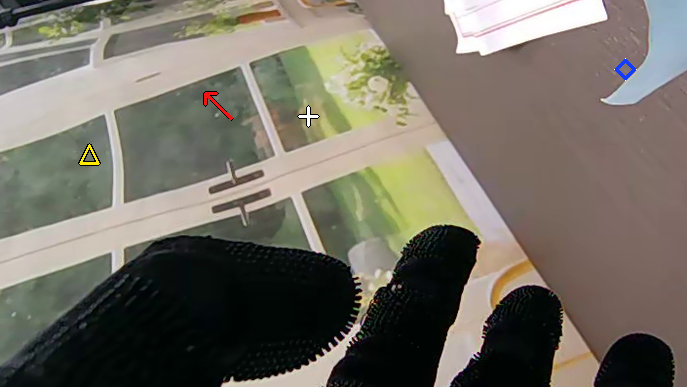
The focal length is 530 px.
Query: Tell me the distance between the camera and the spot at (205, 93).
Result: ~84.8 centimetres
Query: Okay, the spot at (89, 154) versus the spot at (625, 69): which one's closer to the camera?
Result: The spot at (625, 69)
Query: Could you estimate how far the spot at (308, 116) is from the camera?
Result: ~76.5 centimetres
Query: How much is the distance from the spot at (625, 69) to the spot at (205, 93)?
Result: ~68.2 centimetres
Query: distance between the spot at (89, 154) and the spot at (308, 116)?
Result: ~31.1 centimetres
